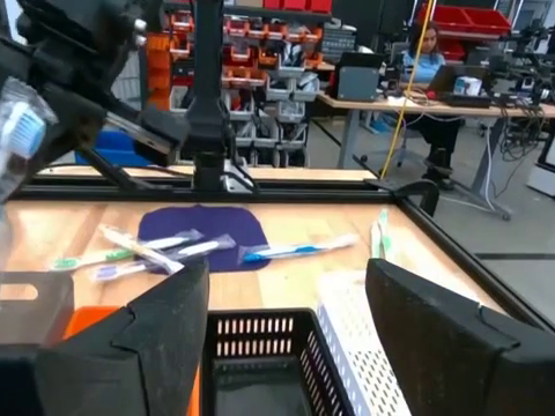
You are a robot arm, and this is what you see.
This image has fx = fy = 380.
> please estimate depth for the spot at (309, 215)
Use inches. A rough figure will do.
approximately 26in
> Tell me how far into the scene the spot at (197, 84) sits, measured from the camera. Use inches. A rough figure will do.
approximately 23in
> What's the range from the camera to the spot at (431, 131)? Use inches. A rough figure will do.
approximately 118in
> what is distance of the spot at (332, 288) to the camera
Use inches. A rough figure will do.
approximately 14in
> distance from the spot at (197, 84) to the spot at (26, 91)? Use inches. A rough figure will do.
approximately 16in
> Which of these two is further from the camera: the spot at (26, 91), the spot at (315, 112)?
the spot at (315, 112)
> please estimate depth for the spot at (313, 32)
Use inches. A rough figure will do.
approximately 84in
